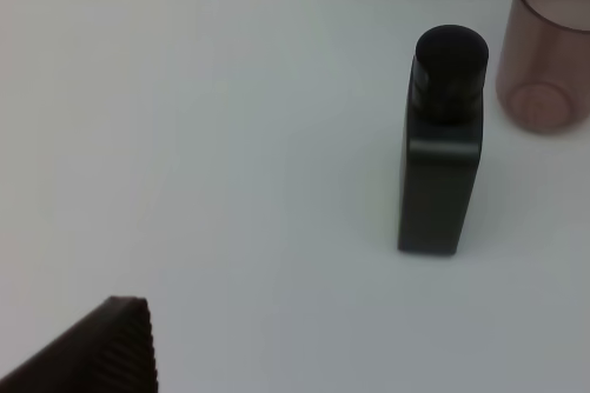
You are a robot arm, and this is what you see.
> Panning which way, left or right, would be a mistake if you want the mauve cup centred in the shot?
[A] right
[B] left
B
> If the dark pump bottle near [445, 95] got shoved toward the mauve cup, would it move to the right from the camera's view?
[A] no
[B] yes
B
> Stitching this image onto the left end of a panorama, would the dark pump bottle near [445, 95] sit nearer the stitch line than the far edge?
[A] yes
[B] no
A
